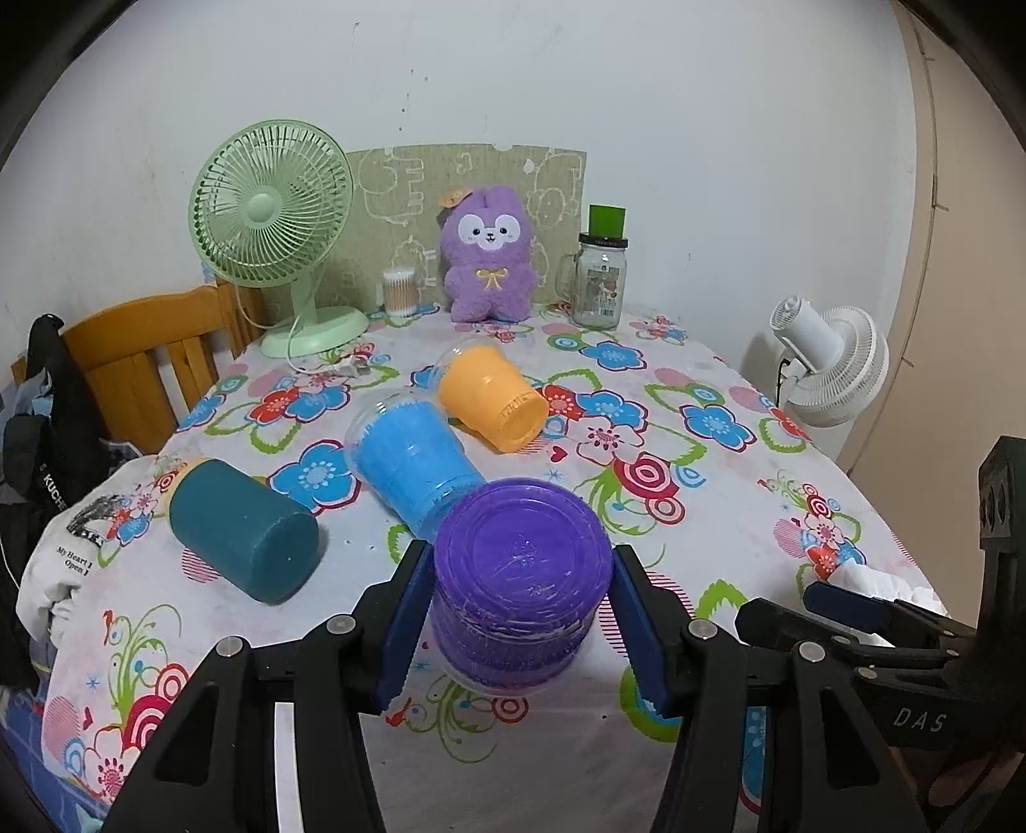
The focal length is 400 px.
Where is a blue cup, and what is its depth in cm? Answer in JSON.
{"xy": [411, 465], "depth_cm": 21.7}
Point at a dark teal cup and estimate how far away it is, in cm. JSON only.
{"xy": [244, 539], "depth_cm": 16.8}
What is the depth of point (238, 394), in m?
0.389
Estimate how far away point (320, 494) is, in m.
0.268
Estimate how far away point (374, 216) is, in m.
0.531
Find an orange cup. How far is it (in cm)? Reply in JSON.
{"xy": [494, 404], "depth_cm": 29.0}
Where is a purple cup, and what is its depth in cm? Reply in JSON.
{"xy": [523, 580], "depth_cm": 10.4}
